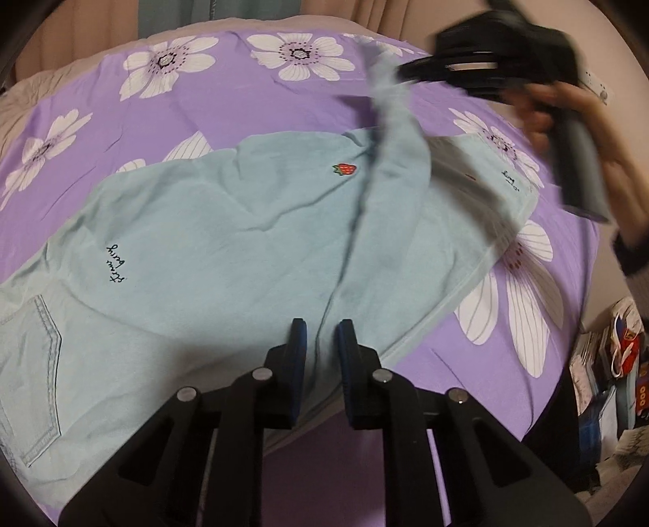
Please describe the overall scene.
A light blue garment with small embroidered details lies on a purple sheet decorated with white flowers. Two black gripper jaws extend from the bottom of the view, while a person's hand holds another black device at the upper right. Assorted items are piled at the lower right, beside the sheet.
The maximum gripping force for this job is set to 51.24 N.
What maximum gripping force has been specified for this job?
The specified maximum gripping force is 51.24 N.
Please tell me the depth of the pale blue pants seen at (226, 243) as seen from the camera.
14.7 centimetres
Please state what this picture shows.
The picture shows a light blue garment spread over a purple floral sheet, with black gripper jaws in the foreground and a hand holding a black gripper-like device at the upper right.
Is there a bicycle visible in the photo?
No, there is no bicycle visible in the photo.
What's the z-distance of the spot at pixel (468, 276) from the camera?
16.1 centimetres
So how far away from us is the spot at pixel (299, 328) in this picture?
11.0 centimetres
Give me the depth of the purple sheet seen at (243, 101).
27.0 centimetres
